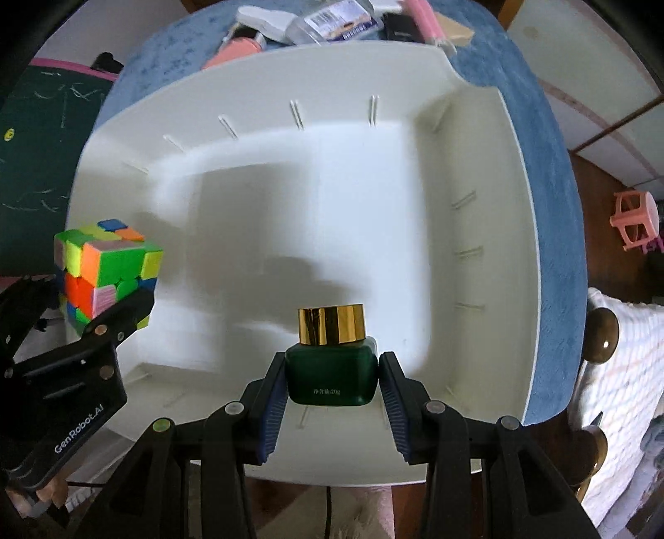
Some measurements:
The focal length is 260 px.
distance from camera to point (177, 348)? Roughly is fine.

20cm

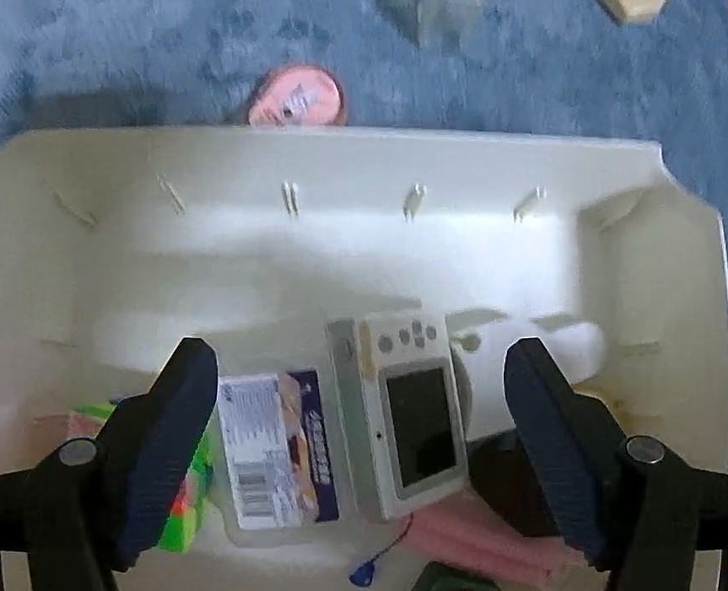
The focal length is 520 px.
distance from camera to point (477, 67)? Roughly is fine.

28cm

